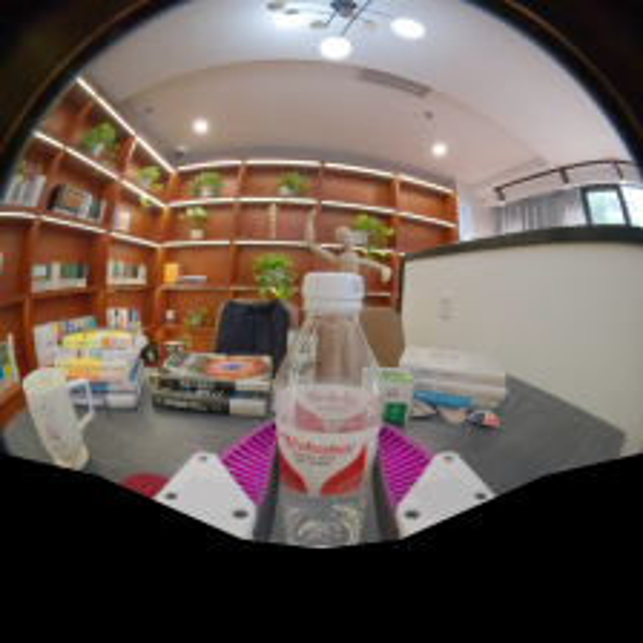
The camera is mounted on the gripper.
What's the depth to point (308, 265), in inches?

Approximately 95.6 inches.

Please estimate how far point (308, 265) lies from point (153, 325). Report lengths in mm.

1715 millimetres or so.

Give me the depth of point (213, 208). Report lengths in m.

2.224 metres from the camera.

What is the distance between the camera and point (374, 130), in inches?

Looks like 67.9 inches.

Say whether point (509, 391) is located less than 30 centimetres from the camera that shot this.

no

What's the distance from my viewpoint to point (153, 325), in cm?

Roughly 213.5 centimetres from the viewpoint.

